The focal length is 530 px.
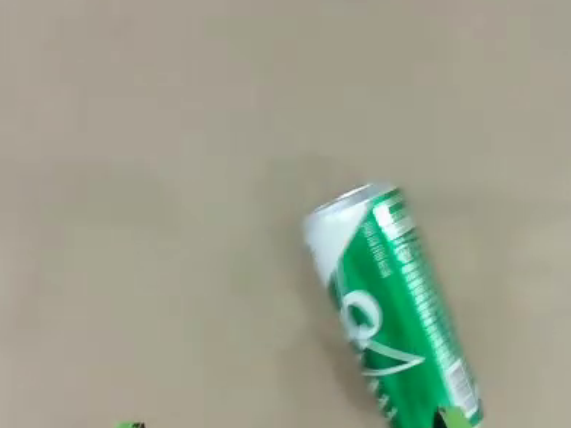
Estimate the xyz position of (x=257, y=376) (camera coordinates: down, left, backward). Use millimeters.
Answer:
(95, 16, -298)

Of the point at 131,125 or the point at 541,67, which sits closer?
the point at 541,67

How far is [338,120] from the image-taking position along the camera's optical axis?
0.288 metres

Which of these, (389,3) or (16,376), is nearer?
(389,3)

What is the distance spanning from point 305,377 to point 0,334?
0.212m

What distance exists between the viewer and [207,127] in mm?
299

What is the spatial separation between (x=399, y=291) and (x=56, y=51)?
0.258 metres

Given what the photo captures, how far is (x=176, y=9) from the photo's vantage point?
29.9 cm

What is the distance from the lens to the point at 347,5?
0.286m

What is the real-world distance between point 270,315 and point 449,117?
0.496 feet

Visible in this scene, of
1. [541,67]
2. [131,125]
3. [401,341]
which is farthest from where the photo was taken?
[131,125]

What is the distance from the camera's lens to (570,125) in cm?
27.0

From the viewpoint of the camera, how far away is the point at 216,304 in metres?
0.300

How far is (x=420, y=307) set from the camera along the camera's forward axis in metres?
0.240

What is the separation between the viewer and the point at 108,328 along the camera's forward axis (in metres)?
0.310

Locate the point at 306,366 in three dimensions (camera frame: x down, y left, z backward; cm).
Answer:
(8.8, -1.3, -29.4)

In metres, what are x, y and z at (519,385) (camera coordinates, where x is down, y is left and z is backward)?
(0.098, -0.140, -0.277)

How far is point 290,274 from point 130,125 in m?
0.131

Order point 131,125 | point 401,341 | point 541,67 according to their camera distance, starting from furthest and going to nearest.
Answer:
point 131,125 → point 541,67 → point 401,341

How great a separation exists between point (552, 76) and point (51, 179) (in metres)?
0.312

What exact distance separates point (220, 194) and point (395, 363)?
0.442 ft

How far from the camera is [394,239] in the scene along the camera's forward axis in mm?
241

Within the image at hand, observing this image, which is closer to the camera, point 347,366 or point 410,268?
point 410,268
